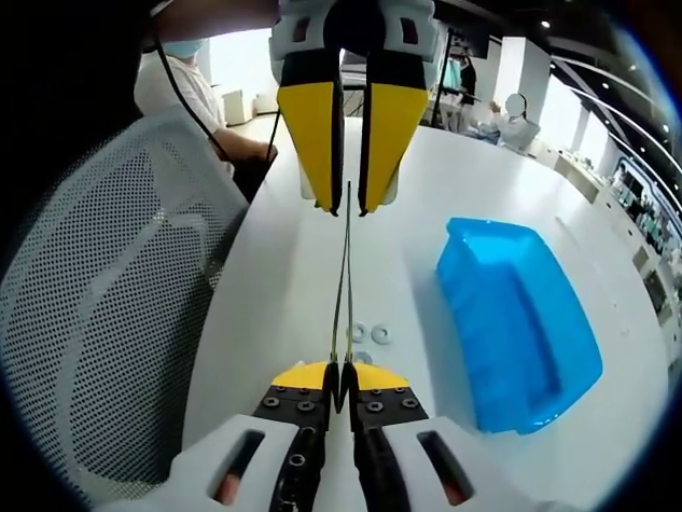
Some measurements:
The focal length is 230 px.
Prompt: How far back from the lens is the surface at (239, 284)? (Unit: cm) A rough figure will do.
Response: 18 cm.

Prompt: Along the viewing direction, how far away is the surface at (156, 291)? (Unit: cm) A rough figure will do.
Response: 14 cm.

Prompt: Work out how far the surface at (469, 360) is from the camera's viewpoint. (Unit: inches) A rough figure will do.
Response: 5 in.

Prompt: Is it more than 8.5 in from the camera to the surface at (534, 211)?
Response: Yes.

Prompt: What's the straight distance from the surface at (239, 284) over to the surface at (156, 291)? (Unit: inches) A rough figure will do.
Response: 3 in.

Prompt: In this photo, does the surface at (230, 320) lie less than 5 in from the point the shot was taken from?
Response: No.

